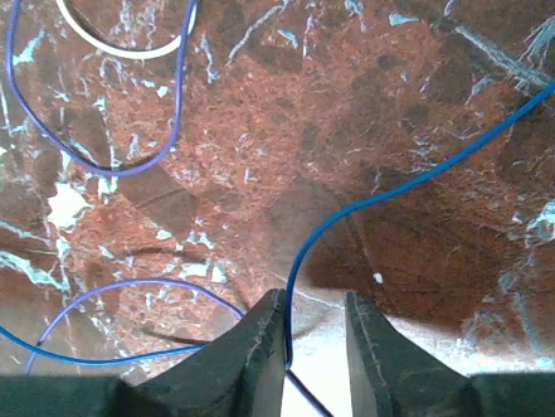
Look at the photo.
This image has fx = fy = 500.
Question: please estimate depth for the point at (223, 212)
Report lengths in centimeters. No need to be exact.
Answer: about 17 cm

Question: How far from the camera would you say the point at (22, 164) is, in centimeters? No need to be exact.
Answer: about 20 cm

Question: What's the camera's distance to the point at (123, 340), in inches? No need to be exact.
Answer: about 8 in

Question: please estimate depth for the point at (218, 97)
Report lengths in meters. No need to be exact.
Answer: about 0.16 m

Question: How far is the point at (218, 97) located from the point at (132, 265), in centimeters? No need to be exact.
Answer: about 7 cm

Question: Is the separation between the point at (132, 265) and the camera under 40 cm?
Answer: yep

